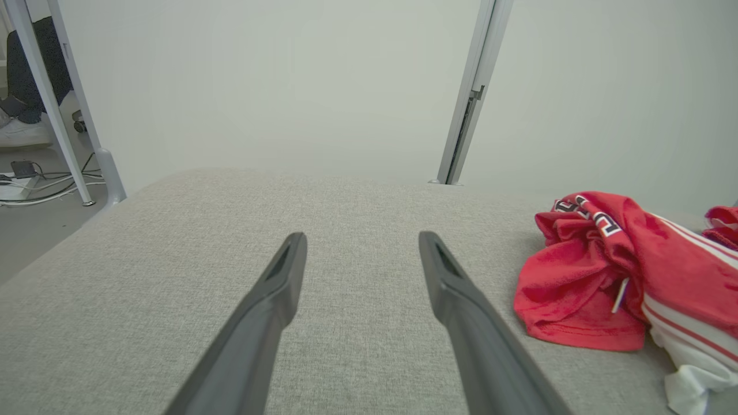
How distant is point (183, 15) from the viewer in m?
0.616

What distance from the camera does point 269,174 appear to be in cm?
45.6

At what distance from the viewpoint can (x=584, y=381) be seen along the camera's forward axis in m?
0.194

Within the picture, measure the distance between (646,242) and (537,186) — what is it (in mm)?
716

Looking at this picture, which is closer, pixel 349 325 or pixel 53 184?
pixel 349 325

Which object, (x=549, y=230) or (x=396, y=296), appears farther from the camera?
(x=549, y=230)

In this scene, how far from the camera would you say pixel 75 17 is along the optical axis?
0.607 meters

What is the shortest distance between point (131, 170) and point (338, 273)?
910 millimetres

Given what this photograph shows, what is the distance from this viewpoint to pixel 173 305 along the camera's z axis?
0.214m

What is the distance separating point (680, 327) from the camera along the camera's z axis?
0.186 m

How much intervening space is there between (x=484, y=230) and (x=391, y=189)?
0.152 m

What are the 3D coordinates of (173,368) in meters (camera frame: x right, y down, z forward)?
(-0.126, 0.096, 0.177)

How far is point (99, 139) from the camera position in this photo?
768 millimetres

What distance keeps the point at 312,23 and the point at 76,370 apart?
71.8 centimetres

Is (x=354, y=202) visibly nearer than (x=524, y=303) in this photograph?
No

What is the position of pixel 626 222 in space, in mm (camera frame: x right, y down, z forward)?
(205, 2, 217)

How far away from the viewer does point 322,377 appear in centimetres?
18.1

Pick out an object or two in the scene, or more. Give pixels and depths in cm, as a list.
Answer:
- jersey (623, 270): 21.5 cm
- frame leg (56, 116): 83.6 cm
